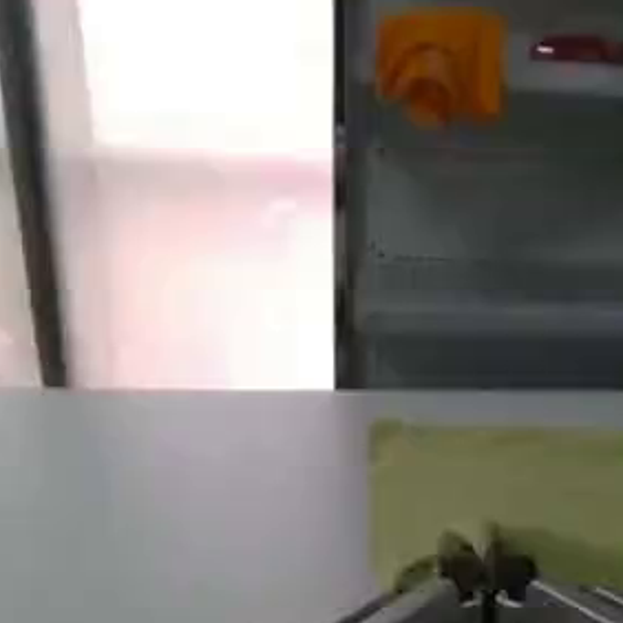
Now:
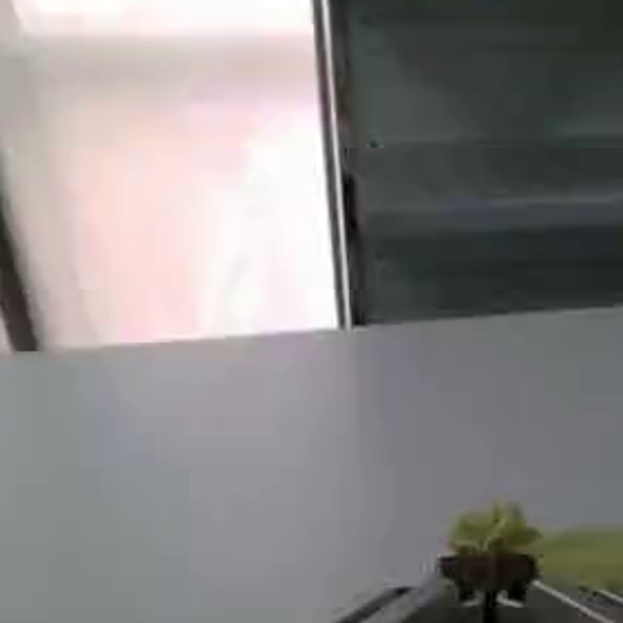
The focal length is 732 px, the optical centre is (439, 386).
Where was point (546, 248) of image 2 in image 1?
[532, 357]
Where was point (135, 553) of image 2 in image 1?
[99, 518]
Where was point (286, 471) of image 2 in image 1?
[218, 479]
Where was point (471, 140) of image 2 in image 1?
[469, 257]
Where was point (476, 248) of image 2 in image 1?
[468, 352]
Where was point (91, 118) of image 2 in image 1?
[143, 216]
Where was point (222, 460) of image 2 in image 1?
[175, 469]
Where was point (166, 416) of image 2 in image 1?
[143, 439]
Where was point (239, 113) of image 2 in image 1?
[271, 221]
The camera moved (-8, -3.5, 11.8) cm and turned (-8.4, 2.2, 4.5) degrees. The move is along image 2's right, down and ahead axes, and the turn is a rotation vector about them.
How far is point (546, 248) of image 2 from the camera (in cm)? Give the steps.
Same point in image 1: (532, 357)
Lens distortion: small
With the camera's turn undone = (532, 357) rotated by (8.4, -2.2, -4.5) degrees = (498, 242)
Shift in x = 498 - 546 = -48 px
Pixels from centre = 498 - 439 = 59 px
Depth = (focal length * move right - pixels from centre * move ahead) / shift = (732 * (-8) - 59 * 11.8) / (-48) = (-5856 - 696.2) / (-48) = -6552.2 / (-48) = 136.5 cm
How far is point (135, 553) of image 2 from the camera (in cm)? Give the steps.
Same point in image 1: (99, 518)
Lens distortion: small
With the camera's turn undone = (99, 518) rotated by (8.4, -2.2, -4.5) degrees = (78, 438)
Shift in y = 438 - 553 = -115 px
Pixels from centre = 438 - 386 = 52 px
Depth = (focal length * move down - pixels from centre * move ahead) / shift = (732 * (-3.5) - 52 * 11.8) / (-115) = (-2562 - 613.6) / (-115) = -3175.6 / (-115) = 27.6 cm
